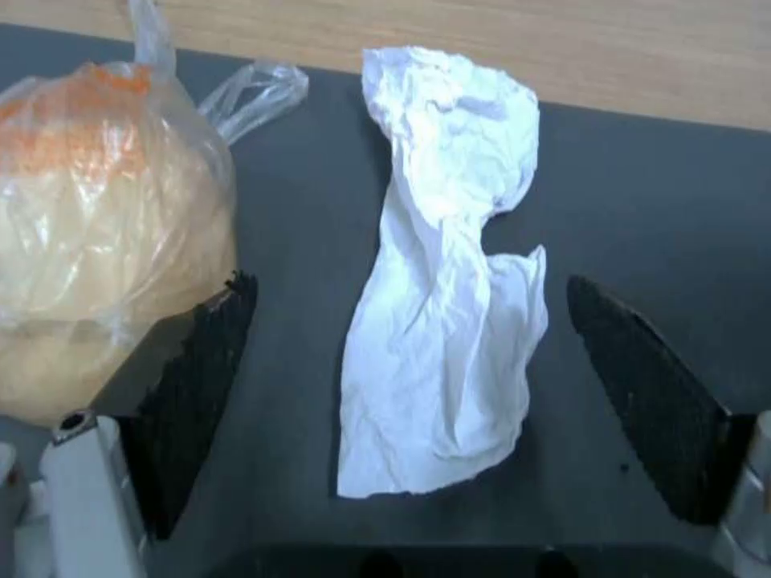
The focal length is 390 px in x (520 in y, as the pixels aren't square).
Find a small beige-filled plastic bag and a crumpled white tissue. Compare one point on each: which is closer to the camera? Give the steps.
Small beige-filled plastic bag: at (95, 225), depth: about 9.4 cm
Crumpled white tissue: at (446, 273), depth: about 14.2 cm
Compare the depths: 9.4 < 14.2
Closer: small beige-filled plastic bag
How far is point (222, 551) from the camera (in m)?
0.106
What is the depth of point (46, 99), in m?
0.098
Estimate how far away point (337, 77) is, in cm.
21.8
